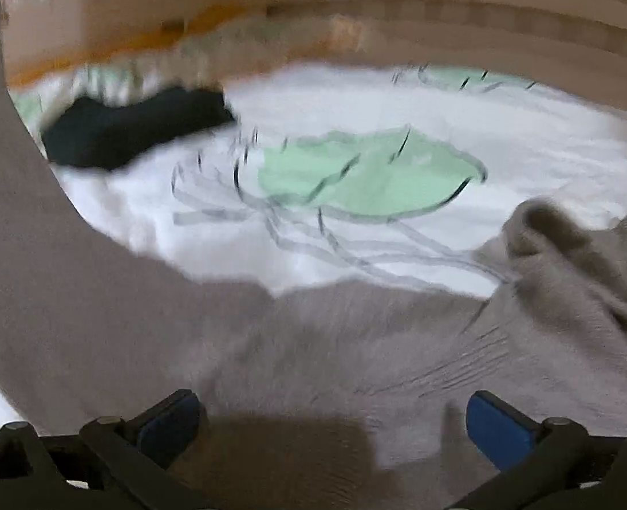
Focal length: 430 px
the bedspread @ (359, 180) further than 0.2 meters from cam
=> Yep
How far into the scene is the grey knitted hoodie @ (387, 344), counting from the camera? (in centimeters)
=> 18.1 centimeters
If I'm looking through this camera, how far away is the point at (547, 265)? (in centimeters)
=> 18.1 centimeters
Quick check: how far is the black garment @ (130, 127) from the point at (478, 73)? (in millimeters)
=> 602 millimeters
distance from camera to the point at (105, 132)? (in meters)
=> 0.451 meters
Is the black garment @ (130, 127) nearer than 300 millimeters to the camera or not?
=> Nope
